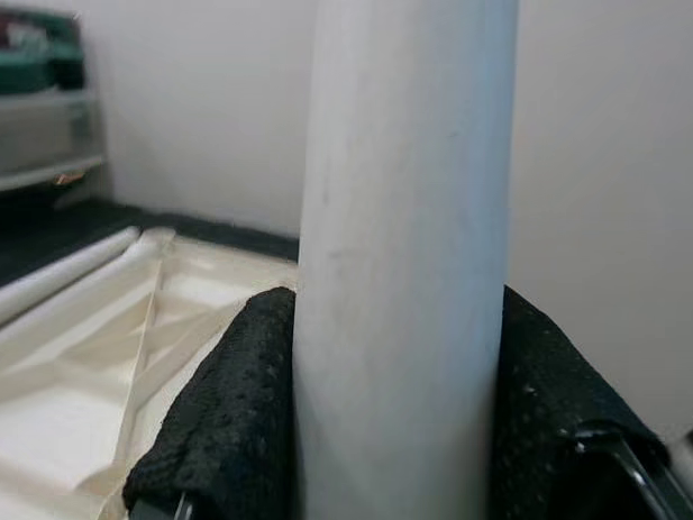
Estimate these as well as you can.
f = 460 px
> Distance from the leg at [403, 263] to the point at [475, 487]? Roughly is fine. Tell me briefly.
Approximately 0.04 metres.
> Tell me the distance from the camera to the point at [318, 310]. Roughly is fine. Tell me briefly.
It's about 0.07 metres away.
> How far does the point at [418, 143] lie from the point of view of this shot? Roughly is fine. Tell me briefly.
0.06 metres, roughly.
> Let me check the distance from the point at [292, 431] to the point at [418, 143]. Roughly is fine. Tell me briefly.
Estimated: 0.05 metres.
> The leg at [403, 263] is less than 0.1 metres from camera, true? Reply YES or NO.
YES
